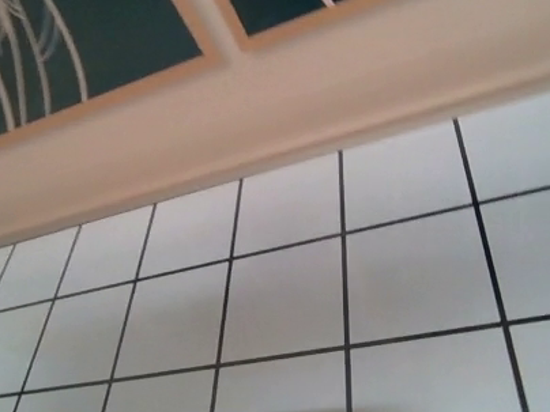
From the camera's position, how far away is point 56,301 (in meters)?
0.519

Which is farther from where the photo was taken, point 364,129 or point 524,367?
point 364,129

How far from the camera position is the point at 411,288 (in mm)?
369

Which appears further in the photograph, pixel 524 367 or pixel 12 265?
pixel 12 265

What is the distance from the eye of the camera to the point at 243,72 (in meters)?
0.487

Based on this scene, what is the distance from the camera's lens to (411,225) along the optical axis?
406 mm

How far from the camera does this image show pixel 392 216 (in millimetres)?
418

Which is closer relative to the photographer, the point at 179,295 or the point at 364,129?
the point at 179,295

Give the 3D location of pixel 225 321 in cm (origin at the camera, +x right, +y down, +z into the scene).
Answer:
(-3.9, 9.1, 41.6)

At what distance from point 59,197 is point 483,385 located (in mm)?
497

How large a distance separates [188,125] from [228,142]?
42mm

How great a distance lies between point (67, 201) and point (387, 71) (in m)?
0.382

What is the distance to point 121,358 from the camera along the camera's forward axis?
1.428ft

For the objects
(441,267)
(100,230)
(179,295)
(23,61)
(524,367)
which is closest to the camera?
(524,367)

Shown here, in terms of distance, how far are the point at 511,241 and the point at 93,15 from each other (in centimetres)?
37.1

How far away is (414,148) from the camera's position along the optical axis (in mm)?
457

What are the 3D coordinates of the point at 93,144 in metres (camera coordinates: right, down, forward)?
(-0.188, -0.063, 0.557)

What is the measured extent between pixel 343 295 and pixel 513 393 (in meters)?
0.130

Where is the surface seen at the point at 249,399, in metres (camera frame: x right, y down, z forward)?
(-0.017, 0.134, 0.362)

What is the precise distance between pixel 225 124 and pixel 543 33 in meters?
0.281

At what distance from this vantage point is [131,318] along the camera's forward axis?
0.460 meters

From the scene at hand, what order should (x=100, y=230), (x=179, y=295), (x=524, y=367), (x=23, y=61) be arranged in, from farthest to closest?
(x=100, y=230), (x=23, y=61), (x=179, y=295), (x=524, y=367)

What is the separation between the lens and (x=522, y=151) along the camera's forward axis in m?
0.410
